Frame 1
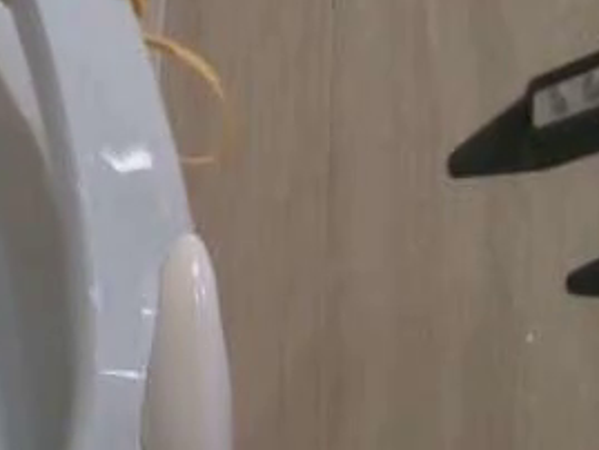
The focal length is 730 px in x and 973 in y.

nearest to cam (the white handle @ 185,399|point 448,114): the white handle @ 185,399
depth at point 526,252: 62.3 cm
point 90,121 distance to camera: 33.1 cm
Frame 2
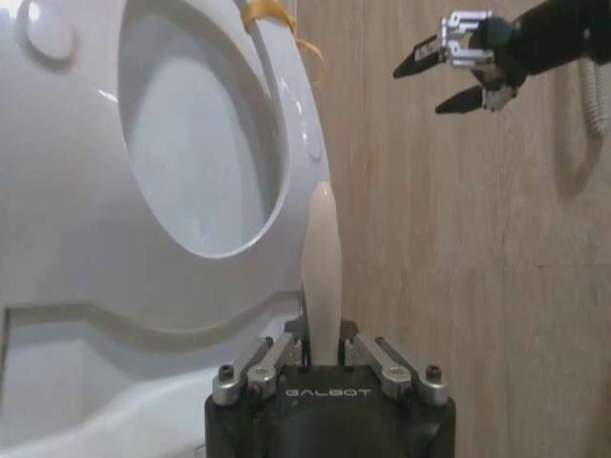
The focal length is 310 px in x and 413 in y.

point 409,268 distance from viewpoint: 69.7 cm
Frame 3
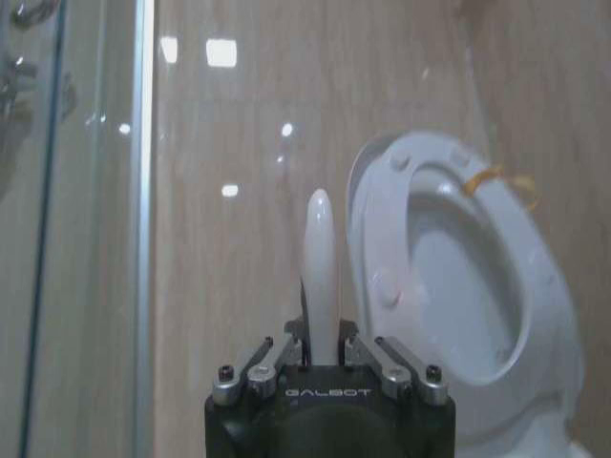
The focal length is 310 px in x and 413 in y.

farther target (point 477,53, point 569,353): point 477,53
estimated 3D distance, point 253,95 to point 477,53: 80.7 cm
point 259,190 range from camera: 84.2 cm
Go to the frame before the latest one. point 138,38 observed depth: 39.0 cm
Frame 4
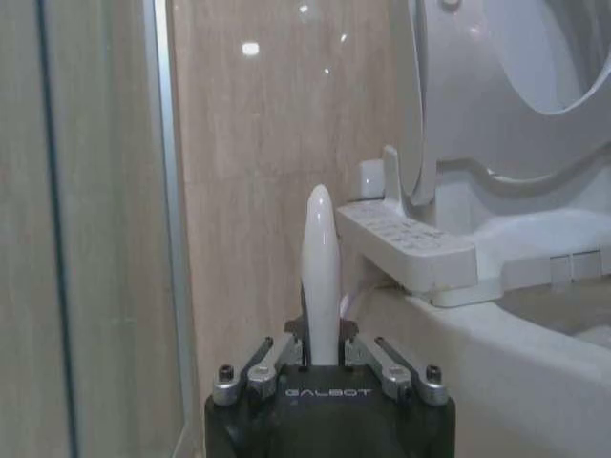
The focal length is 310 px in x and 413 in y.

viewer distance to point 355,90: 75.8 cm
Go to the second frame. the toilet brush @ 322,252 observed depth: 17.2 cm
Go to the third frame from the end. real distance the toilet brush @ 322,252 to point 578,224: 55.8 cm
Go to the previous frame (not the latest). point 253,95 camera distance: 91.1 cm
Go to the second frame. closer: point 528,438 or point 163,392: point 163,392
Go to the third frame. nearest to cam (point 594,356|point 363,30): point 594,356
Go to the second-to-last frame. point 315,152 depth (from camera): 89.9 cm
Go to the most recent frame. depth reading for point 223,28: 71.5 cm
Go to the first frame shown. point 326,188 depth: 75.0 cm
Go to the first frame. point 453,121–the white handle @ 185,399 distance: 56.6 cm
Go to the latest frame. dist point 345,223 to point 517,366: 25.2 cm
